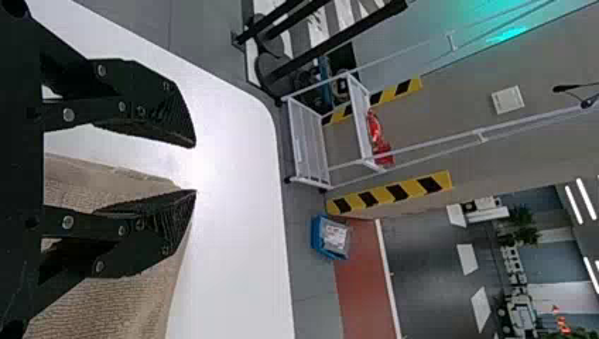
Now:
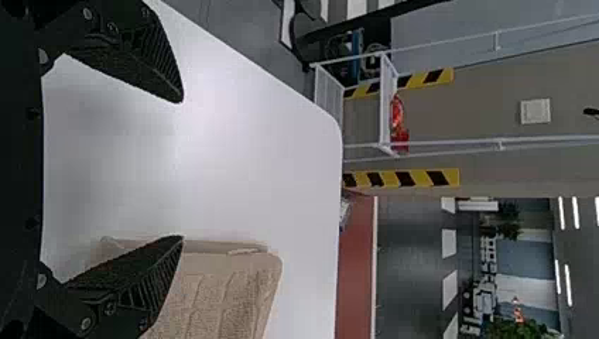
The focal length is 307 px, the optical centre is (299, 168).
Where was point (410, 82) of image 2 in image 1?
[382, 97]
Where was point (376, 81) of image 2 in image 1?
[349, 102]
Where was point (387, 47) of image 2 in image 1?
[353, 69]
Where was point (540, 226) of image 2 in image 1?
[557, 225]
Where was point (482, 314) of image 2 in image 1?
[524, 331]
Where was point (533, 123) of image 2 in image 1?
[508, 111]
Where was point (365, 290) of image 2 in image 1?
[386, 322]
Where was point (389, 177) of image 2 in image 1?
[381, 194]
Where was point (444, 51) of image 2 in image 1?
[407, 62]
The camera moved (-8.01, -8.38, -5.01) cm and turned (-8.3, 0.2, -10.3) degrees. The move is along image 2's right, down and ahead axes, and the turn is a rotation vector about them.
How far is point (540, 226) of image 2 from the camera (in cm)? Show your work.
In image 1: (557, 225)
Lens distortion: small
Corrected for the turn = (557, 225) rotated by (8.3, -0.2, 10.3) degrees = (538, 224)
Disparity in x = 538 - 540 = -2 px, too small to triangulate
Estimated depth ≈ 1161.4 cm
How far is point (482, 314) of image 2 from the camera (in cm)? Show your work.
In image 1: (524, 331)
Lens distortion: small
Corrected for the turn = (524, 331) rotated by (8.3, -0.2, 10.3) degrees = (480, 311)
Disparity in y = 311 - 314 = -3 px, too small to triangulate
Estimated depth ≈ 764.6 cm
